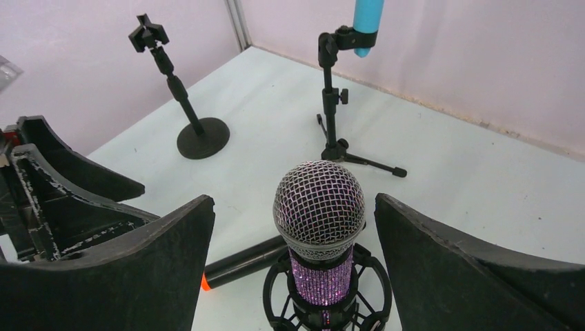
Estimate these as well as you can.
**What's the distance between pixel <308, 312> and the purple glitter microphone at <319, 206>? Measure in cm. No need to be exact. Leave out the unit.**
10

**What's the distance between pixel <506, 49> and pixel <481, 264>? Measure in cm. No need to be exact. Leave out the unit.**
52

**What's the distance between pixel <408, 242> and pixel <167, 282>? Measure in cm. No need to be exact. Leave out the unit.**
8

**What's the distance between pixel <61, 211> and pixel <63, 189>? Measure in cm. No need to be exact. Leave out the unit.**
2

**Compared with pixel <308, 312>, is the purple glitter microphone at <319, 206> closer to the camera?**
Yes

**What's the range from the camera to pixel <481, 264>? Measure in cm. No need to be exact. Leave out the unit.**
7

**What's farther from the viewpoint: pixel <506, 49> or pixel <61, 211>?**
pixel <506, 49>

